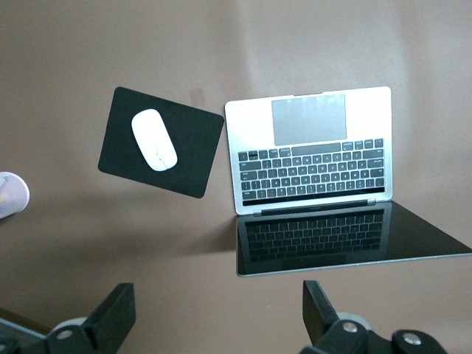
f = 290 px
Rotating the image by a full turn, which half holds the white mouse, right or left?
left
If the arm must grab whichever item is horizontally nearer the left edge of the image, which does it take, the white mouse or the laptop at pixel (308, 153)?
the white mouse
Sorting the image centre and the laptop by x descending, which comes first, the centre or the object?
the object
